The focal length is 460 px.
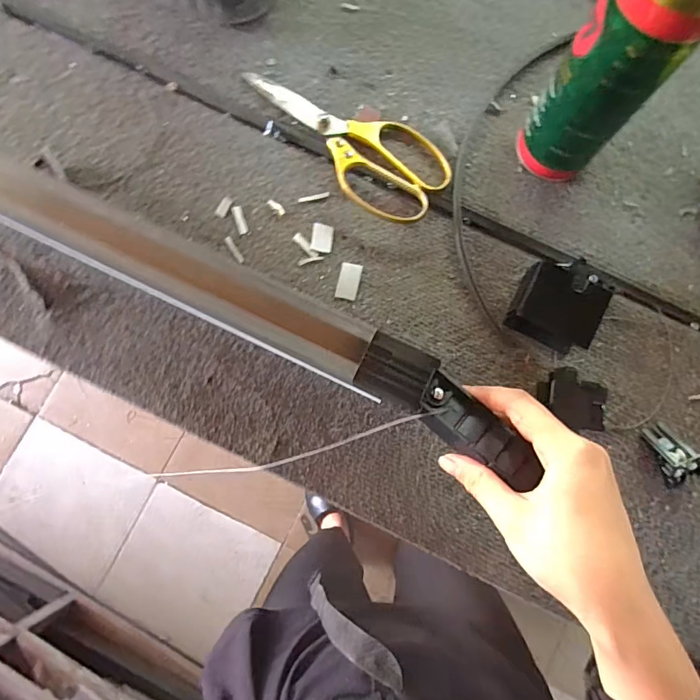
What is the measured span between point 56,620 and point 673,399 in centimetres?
136.5

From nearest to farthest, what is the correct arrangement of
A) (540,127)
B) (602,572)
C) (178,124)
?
(602,572) → (540,127) → (178,124)

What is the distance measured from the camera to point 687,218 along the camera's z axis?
15.48 inches

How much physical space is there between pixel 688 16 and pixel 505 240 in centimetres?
17.3

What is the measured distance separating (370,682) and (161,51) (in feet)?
1.803

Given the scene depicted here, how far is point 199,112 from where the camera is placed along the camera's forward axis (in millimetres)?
394

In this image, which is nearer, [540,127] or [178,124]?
[540,127]

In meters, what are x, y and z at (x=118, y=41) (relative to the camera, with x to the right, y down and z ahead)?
(-0.202, -0.269, 0.399)

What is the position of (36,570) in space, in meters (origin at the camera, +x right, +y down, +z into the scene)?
(-0.818, 0.575, 1.195)

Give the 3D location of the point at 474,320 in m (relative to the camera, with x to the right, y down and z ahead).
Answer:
(0.103, -0.025, 0.378)

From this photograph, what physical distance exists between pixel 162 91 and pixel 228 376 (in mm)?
255

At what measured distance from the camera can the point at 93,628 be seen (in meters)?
1.137

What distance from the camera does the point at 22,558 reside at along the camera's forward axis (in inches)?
47.17

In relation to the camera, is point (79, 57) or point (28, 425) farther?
point (28, 425)

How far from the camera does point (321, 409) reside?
365 mm

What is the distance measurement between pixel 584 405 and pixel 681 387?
103mm

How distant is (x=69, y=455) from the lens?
4.271ft

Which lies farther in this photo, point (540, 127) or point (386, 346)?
point (540, 127)

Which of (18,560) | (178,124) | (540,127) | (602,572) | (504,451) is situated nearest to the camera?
(602,572)

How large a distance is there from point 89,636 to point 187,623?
22.6cm

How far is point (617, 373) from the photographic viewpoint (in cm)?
37.4

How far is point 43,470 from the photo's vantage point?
1284mm

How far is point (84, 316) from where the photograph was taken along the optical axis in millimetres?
367
